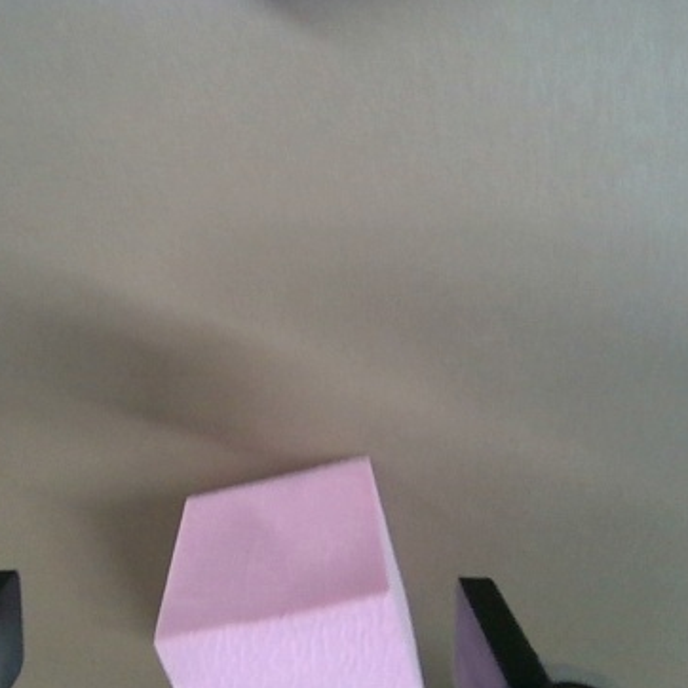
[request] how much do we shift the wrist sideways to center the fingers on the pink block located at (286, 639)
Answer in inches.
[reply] Right by 0.4 in.
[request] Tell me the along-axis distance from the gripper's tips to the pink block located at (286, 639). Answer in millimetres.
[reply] 10 mm.
